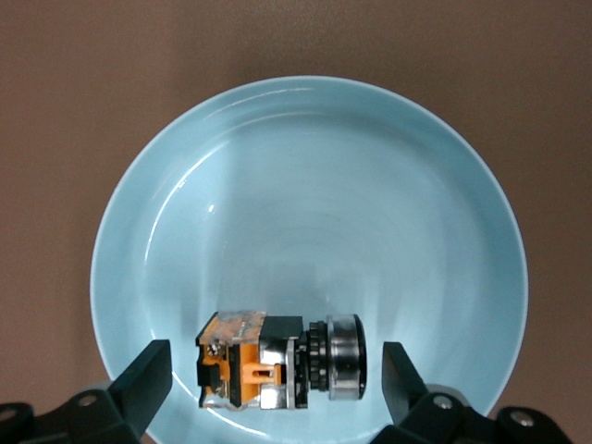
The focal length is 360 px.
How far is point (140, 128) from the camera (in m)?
0.167
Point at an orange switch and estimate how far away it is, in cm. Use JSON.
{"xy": [277, 360], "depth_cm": 13.3}
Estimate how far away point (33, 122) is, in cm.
16.8
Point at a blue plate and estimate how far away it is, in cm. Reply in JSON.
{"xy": [305, 185], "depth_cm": 16.1}
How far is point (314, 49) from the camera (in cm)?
16.3
